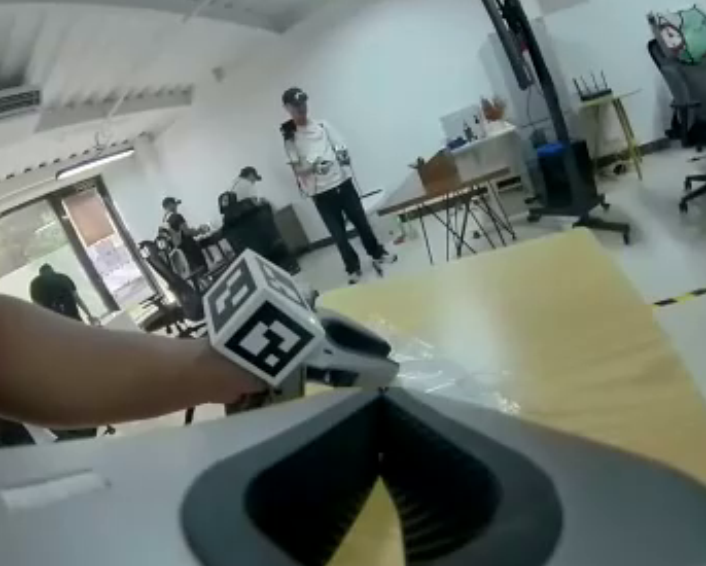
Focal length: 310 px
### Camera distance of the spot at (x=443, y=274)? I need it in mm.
approximately 594 mm

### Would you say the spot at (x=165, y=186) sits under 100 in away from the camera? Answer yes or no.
no

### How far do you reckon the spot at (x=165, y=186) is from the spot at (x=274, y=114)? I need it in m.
approximately 2.723 m

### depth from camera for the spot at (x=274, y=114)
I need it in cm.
approximately 357.0 cm

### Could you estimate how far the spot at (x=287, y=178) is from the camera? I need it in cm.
approximately 396.0 cm

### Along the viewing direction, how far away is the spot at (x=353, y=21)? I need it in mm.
approximately 2676 mm

